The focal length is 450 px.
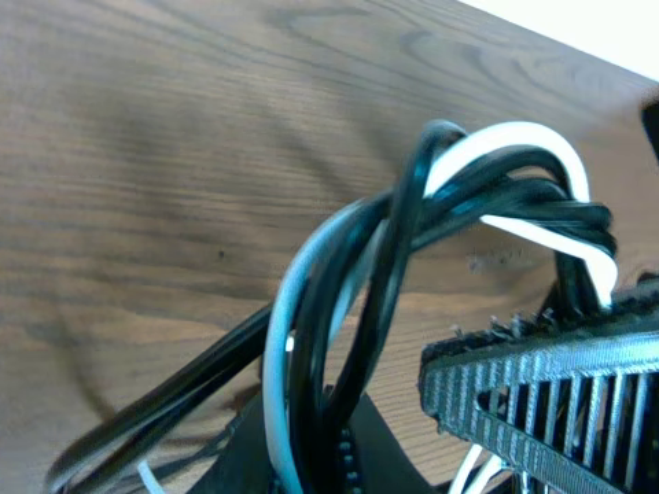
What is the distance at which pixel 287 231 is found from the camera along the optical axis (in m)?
0.297

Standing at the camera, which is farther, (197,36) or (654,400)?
(197,36)

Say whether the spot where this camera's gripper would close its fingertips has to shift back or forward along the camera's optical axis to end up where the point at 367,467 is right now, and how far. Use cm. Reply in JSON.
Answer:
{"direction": "back", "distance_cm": 3.4}

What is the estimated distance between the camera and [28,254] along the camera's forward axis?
218 mm

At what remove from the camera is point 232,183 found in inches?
11.35

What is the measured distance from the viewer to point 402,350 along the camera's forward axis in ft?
1.033

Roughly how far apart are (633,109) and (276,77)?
57.8 cm

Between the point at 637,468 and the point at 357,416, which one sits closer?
the point at 357,416

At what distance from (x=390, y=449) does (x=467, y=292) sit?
0.315m

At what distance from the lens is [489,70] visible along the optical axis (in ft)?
1.601

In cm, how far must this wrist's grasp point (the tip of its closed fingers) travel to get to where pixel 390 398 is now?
21.8

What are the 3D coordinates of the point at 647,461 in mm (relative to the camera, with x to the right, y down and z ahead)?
(80, 54, 114)

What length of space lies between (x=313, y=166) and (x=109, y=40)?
155 mm

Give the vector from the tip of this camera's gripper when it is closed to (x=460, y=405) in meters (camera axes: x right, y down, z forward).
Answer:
(0.040, 0.010, 0.028)

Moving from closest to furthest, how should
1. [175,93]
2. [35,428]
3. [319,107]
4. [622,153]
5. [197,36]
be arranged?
[35,428]
[175,93]
[197,36]
[319,107]
[622,153]

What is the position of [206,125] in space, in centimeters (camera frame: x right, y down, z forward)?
(-8.1, -8.0, 29.1)

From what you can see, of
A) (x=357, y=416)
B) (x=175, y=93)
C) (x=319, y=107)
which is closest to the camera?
(x=357, y=416)

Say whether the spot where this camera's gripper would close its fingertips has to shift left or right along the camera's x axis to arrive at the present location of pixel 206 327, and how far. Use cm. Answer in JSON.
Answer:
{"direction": "left", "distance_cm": 6.6}

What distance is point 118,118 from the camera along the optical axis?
0.864 ft

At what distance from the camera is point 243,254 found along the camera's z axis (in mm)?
277

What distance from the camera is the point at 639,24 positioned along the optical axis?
1.979ft

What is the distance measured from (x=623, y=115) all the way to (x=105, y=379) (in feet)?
2.318

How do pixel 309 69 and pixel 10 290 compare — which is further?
pixel 309 69

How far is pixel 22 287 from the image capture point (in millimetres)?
212

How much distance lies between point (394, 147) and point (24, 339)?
291 millimetres

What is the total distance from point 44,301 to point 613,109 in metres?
0.696

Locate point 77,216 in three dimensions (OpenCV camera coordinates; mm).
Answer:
(-136, -17, 235)
